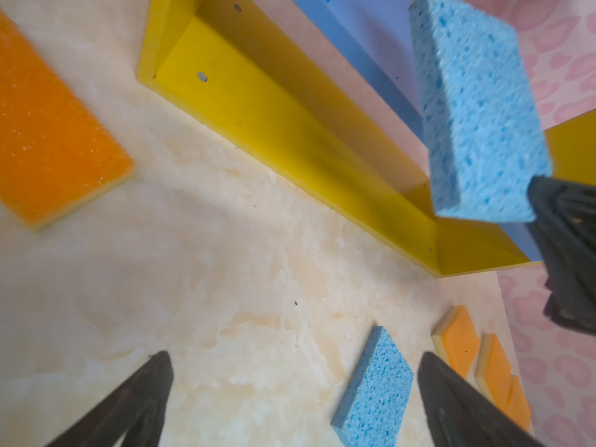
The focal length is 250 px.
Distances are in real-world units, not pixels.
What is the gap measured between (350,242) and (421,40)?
0.744 feet

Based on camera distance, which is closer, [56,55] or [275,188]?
[56,55]

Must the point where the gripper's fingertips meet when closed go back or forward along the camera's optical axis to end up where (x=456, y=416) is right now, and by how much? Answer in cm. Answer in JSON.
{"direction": "back", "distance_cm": 2.0}

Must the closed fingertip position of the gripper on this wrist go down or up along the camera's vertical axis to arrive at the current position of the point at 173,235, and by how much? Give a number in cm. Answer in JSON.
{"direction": "up", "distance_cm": 4.2}

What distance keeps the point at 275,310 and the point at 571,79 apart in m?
0.77

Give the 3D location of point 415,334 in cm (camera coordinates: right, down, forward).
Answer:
(17.0, 15.1, 36.7)

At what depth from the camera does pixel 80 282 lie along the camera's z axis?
154 mm

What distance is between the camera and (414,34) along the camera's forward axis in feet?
0.47

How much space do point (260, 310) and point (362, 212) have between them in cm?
19.4

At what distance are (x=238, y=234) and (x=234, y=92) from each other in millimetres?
142

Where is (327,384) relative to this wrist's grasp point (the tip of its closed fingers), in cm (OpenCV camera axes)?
(3.2, 9.8, 15.4)

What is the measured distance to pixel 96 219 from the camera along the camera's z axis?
168 mm

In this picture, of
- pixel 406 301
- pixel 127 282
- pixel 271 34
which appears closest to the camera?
pixel 127 282

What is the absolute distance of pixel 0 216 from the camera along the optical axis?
0.462ft

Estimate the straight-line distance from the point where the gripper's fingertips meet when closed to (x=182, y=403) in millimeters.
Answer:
126

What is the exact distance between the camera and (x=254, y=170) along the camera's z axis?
0.866ft

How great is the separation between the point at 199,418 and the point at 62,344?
0.10 metres

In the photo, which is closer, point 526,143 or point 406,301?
point 526,143

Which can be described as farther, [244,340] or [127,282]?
[244,340]

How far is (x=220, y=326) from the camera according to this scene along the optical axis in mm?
200

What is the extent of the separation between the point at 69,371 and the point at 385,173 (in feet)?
1.39

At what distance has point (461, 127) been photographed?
12.0 centimetres

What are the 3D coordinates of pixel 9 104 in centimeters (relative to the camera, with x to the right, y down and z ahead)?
(-17.0, -6.6, 14.3)

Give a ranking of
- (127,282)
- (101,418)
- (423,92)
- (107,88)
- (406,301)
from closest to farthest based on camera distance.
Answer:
1. (101,418)
2. (423,92)
3. (127,282)
4. (107,88)
5. (406,301)

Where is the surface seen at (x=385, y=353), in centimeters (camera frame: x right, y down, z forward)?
(10.1, 14.2, 29.3)

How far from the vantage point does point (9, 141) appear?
0.455 feet

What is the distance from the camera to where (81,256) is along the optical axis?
15.8 cm
